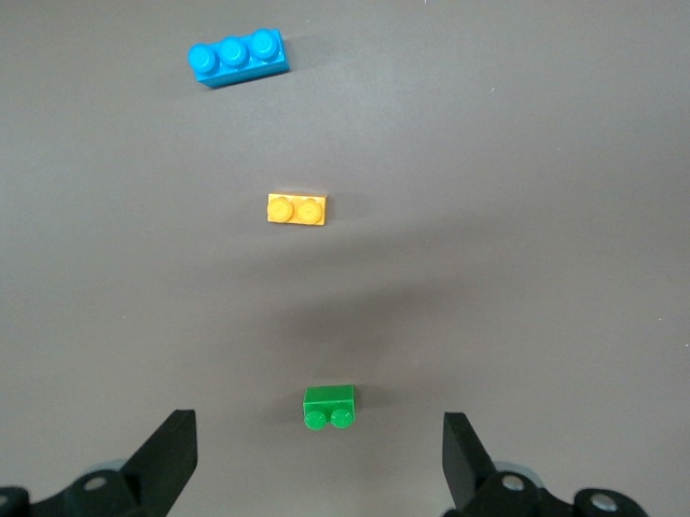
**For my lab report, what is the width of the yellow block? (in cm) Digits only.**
3.1

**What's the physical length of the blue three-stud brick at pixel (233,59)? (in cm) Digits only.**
9.2

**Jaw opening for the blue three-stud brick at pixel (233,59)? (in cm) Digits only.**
4.9

